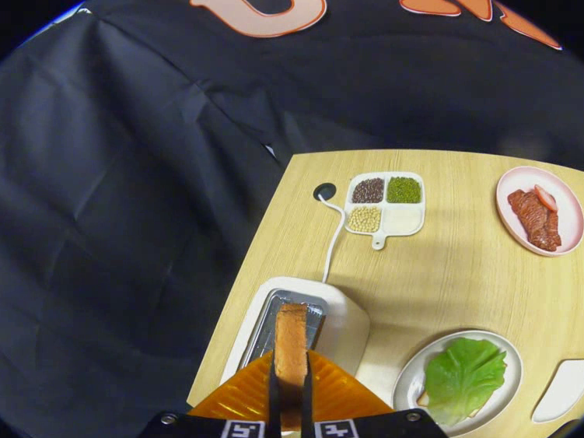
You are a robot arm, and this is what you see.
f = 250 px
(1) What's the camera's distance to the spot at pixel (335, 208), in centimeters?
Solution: 52.8 centimeters
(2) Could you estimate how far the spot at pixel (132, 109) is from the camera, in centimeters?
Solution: 61.6 centimeters
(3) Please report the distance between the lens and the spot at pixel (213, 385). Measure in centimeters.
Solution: 40.7 centimeters
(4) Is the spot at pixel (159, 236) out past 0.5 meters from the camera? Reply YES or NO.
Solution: YES
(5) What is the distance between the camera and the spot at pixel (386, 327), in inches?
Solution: 13.7 inches
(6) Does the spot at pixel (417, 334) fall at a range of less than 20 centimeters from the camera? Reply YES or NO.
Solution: NO
